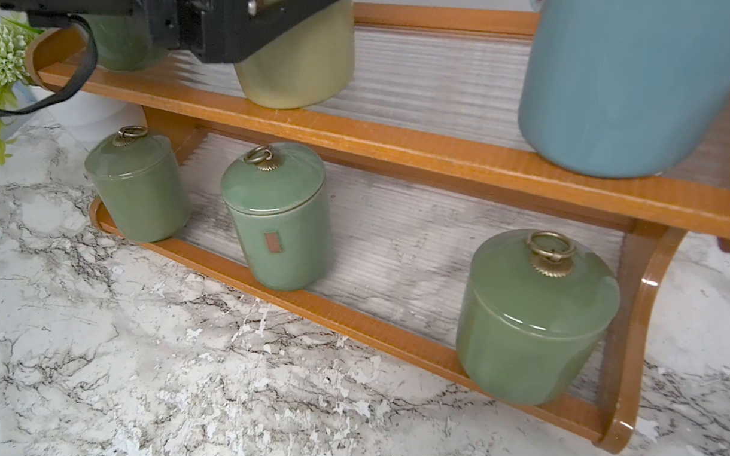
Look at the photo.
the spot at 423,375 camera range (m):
0.30
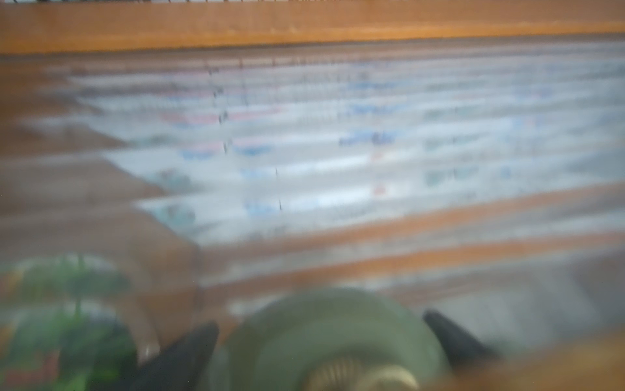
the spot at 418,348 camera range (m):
0.07
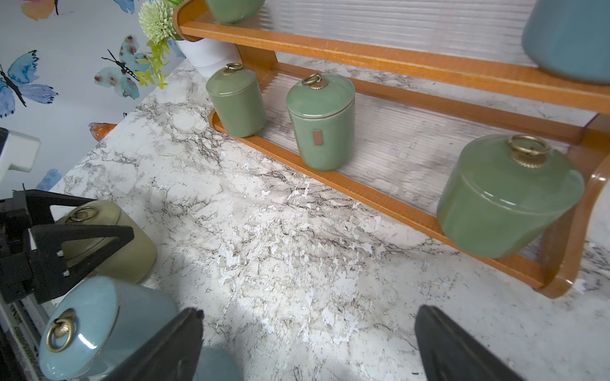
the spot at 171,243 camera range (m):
0.33
